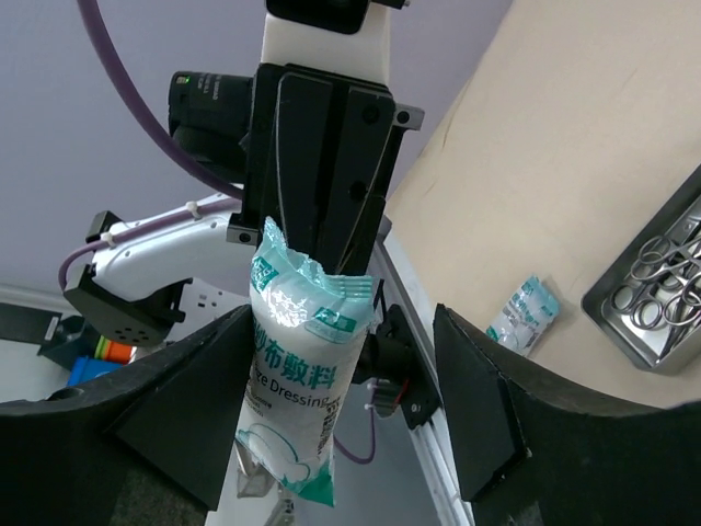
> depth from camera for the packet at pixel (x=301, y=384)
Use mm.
130
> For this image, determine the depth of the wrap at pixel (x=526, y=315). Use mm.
445
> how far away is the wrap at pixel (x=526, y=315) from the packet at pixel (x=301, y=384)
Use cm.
36.8
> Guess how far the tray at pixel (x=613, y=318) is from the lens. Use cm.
38.1
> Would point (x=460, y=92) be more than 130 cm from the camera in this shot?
no
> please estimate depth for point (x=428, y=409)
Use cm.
56.8
